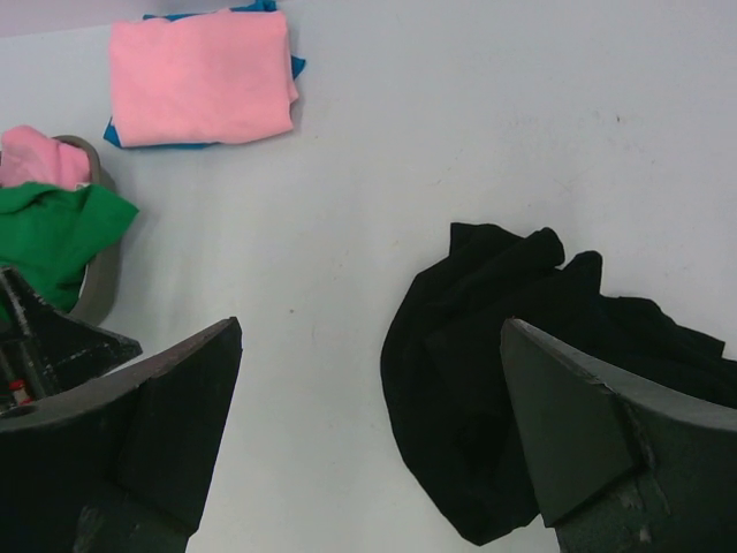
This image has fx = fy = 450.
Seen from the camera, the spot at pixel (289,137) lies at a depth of 22.1 in.
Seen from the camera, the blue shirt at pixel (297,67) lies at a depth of 23.2 in.
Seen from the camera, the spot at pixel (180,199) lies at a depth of 22.1 in.
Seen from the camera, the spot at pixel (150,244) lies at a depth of 21.5 in.
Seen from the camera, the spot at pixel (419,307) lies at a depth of 17.3 in.
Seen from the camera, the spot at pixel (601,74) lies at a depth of 20.2 in.
